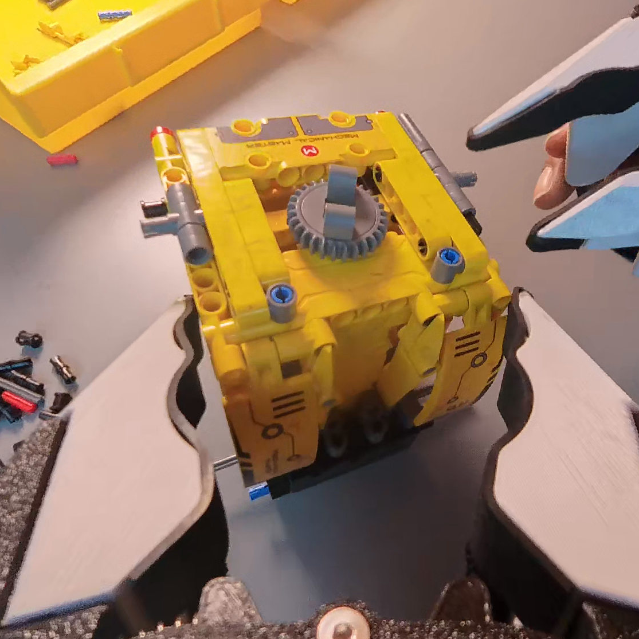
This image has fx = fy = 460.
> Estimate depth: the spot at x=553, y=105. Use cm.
The depth is 13.8cm.
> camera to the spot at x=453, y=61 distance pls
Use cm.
35.1cm from the camera.
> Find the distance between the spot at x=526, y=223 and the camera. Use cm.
It's roughly 27.2cm from the lens.
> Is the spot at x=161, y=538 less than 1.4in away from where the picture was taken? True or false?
False
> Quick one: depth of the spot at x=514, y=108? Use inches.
5.5in or so.
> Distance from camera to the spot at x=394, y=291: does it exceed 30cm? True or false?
False
